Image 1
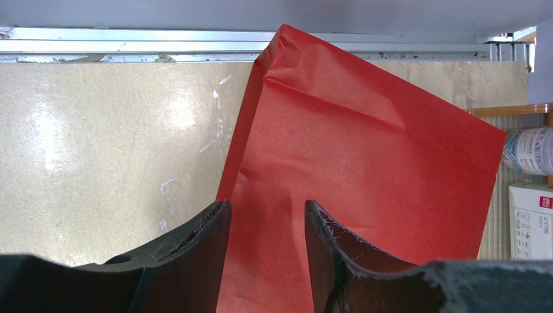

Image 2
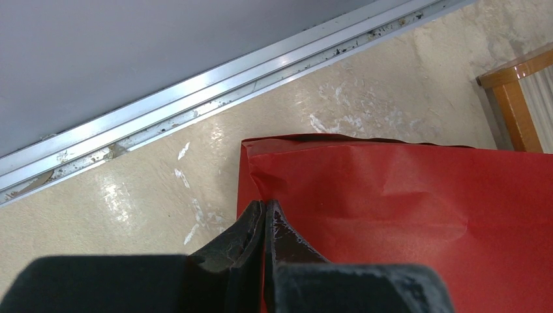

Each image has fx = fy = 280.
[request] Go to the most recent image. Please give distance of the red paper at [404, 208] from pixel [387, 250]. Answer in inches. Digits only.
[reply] 1.2
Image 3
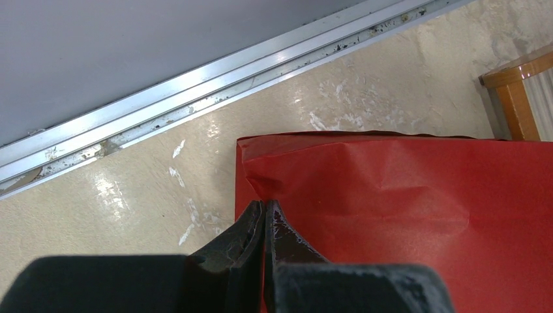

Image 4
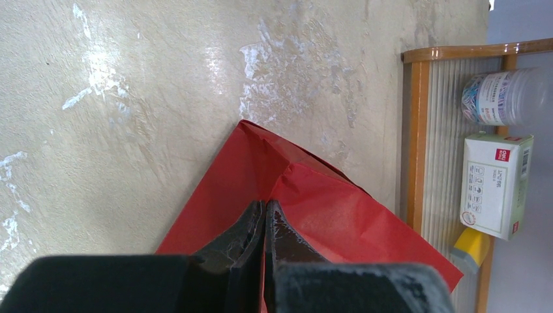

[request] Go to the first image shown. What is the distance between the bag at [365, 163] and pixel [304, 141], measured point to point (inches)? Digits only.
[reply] 2.0
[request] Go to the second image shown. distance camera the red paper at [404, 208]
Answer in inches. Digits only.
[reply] 7.5
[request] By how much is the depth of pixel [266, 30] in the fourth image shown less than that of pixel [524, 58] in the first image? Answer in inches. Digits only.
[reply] 7.6
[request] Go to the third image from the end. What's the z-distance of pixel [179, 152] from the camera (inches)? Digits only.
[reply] 8.3
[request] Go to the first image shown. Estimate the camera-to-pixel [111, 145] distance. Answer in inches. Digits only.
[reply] 9.3
